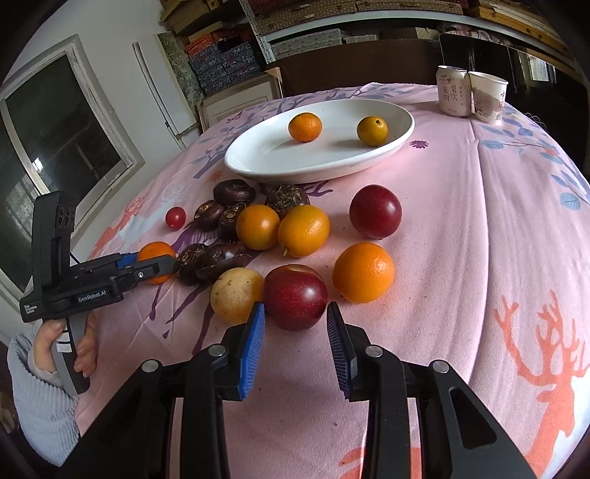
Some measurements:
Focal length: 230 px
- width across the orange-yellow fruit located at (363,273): 3.5 centimetres
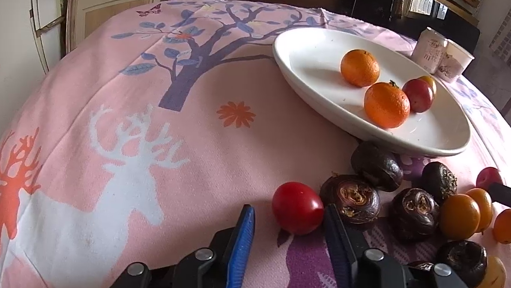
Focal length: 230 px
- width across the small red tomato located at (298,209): 2.6 centimetres
